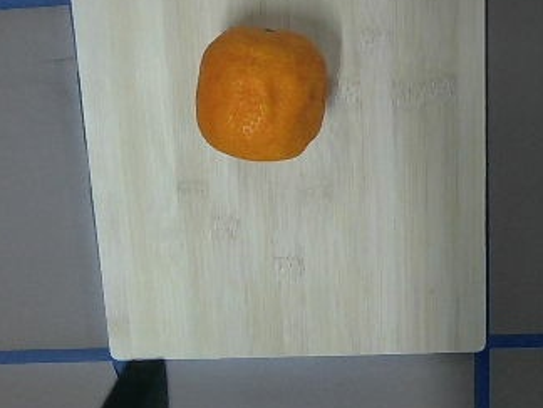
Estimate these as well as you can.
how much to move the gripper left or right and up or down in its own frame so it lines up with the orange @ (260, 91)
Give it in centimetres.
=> It's 5.2 cm left and 3.6 cm up in the gripper's frame.
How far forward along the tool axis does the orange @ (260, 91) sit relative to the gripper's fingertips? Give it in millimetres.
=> Estimated 242 mm.
